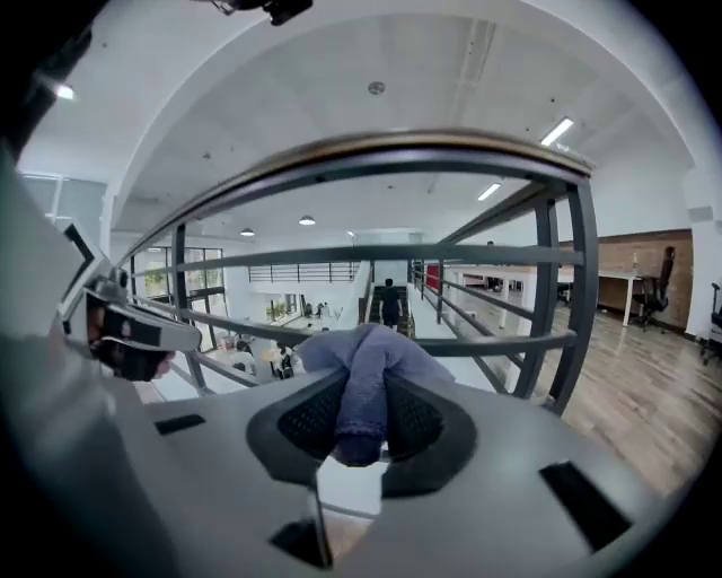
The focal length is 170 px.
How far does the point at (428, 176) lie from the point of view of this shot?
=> 4.76 m.
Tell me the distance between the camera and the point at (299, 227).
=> 7.26 m.
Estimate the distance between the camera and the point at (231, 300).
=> 7.19 m.
